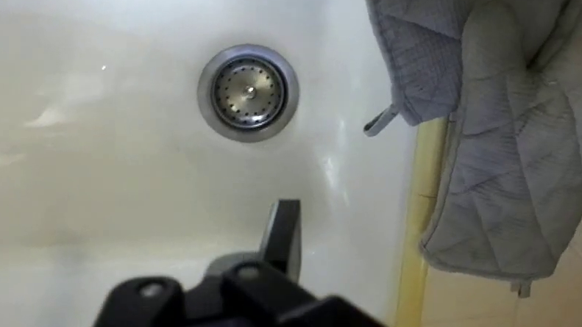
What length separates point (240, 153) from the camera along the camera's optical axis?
25.34 inches

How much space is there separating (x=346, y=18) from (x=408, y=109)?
0.670ft

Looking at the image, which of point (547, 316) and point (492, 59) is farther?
point (547, 316)

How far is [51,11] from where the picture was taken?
558 mm

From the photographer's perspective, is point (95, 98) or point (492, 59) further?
point (95, 98)

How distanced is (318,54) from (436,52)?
22.6 cm

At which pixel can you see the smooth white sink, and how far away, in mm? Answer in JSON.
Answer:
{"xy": [88, 189], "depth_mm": 624}

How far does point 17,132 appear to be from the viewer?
59.4cm

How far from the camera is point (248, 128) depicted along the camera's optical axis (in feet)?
2.091

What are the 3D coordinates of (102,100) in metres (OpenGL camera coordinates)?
(-0.199, 0.068, -0.598)

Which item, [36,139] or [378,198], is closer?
[378,198]

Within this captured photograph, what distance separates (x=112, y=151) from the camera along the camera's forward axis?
0.618 metres

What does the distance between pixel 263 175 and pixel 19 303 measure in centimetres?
29.7

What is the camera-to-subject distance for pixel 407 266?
52.1cm

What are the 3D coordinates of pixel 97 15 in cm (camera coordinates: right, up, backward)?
(-19.3, 14.9, -56.6)

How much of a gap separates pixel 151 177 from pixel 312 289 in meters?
0.226

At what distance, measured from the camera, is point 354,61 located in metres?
0.595

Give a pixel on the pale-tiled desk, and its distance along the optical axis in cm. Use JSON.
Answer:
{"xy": [483, 306], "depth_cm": 54.3}

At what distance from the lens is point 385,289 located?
0.548 m
